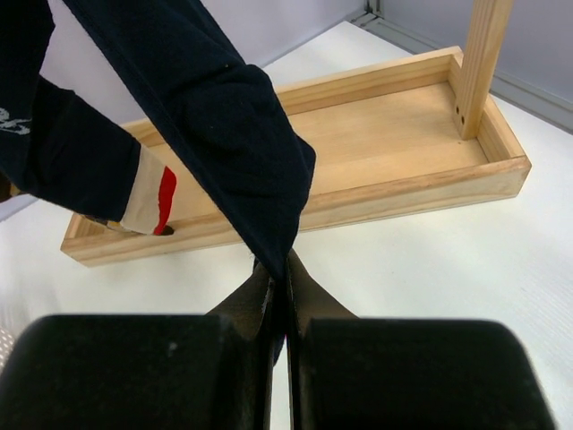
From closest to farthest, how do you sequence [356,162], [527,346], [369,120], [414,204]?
[527,346] → [414,204] → [356,162] → [369,120]

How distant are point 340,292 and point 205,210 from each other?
0.221 metres

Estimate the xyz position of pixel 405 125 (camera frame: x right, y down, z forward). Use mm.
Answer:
(166, -128, 493)

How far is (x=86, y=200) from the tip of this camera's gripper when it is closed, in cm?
21.2

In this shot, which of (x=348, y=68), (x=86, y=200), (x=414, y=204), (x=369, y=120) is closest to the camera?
(x=86, y=200)

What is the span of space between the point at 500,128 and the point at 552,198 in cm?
9.7

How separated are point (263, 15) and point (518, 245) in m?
0.553

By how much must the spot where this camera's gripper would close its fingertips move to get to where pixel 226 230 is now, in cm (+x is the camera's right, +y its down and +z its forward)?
(-7.0, -0.1, 28.0)

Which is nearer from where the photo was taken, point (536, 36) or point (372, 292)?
point (372, 292)

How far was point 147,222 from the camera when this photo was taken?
353 mm

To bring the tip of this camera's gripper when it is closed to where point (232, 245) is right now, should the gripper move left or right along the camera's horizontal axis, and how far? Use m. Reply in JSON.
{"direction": "left", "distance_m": 0.068}

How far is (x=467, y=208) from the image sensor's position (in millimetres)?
406

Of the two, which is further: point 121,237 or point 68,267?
point 68,267

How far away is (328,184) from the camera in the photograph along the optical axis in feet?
1.528

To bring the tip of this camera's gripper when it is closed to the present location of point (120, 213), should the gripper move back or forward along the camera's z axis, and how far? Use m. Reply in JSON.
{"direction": "forward", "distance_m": 0.165}

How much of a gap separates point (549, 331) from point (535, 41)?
0.425 m

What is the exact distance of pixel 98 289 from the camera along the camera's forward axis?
18.23 inches

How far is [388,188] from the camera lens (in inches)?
15.15

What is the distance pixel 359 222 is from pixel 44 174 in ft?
1.044

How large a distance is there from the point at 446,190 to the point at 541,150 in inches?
6.06

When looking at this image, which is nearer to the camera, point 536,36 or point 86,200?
point 86,200

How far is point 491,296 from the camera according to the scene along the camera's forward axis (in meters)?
0.346

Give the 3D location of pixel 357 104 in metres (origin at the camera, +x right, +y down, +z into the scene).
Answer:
(0.108, -0.173, 0.539)

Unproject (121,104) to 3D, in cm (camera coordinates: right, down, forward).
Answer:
(-28.6, -19.4, 60.1)

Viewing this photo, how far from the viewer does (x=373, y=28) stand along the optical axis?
68.5 cm

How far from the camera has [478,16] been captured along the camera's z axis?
350 millimetres

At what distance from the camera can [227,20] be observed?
1.976 ft
